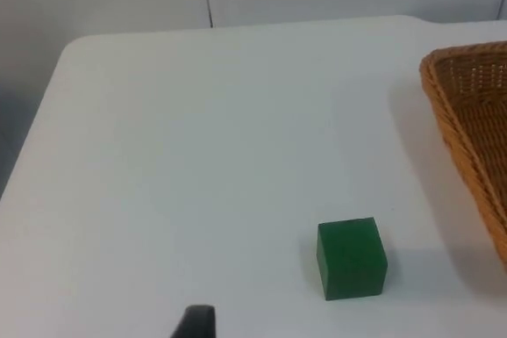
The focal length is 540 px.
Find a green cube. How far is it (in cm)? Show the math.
Pixel: (349, 257)
Opposite edges: (347, 220), (356, 297)
Apparent size = sqrt((356 - 347)**2 + (297 - 220)**2) = 78 px
Real size ~ 6.6 cm
Distance = focal length * real size / apparent size = 540 * 6.6 / 78 = 45.7 cm
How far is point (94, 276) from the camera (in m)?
0.509
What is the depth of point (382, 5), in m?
0.739
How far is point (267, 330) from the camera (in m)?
0.457
